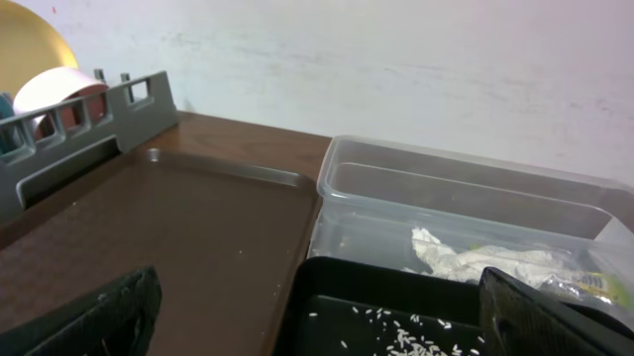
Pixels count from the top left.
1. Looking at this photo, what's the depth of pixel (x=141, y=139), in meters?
~0.52 m
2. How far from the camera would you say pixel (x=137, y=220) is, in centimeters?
~36 cm
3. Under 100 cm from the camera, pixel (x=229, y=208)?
Yes
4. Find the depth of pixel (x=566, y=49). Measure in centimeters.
~48 cm
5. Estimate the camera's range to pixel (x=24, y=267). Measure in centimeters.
~29 cm
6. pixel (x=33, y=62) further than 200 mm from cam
Yes
